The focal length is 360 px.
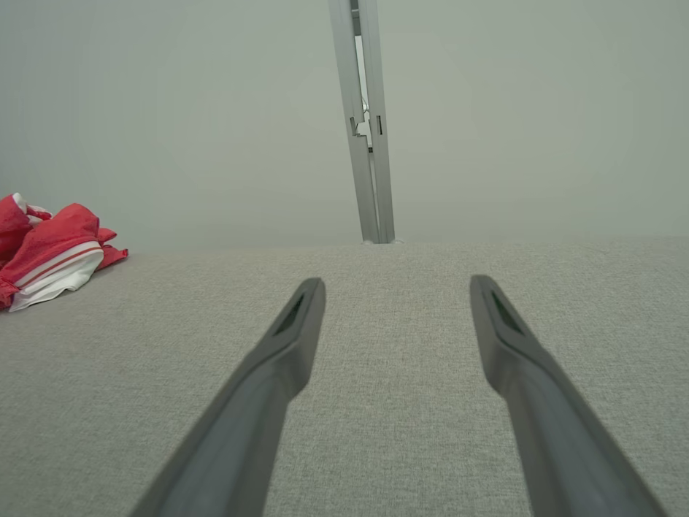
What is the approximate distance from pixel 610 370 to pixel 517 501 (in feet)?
0.407

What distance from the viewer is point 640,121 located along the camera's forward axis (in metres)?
0.576

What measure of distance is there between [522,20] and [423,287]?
1.689 feet

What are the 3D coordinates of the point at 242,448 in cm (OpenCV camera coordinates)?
(-1.7, 3.2, 6.3)

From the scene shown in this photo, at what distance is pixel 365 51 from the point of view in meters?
0.645

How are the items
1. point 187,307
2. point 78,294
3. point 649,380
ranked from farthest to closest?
point 78,294, point 187,307, point 649,380

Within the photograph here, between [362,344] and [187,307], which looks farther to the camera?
[187,307]

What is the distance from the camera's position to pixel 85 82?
2.634 feet

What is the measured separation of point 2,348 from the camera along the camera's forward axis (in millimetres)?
387

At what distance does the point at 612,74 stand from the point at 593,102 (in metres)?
0.050

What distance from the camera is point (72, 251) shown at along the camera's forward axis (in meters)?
0.493

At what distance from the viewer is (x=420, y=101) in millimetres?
658

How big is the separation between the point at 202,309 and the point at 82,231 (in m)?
0.246

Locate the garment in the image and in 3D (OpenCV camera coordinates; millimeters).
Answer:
[12, 268], at (-399, 12, 464)

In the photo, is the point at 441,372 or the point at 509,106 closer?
the point at 441,372

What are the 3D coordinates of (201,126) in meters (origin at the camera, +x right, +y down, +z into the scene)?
(-0.297, -0.276, 0.786)

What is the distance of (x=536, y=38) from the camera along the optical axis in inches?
22.30

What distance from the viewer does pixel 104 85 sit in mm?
797
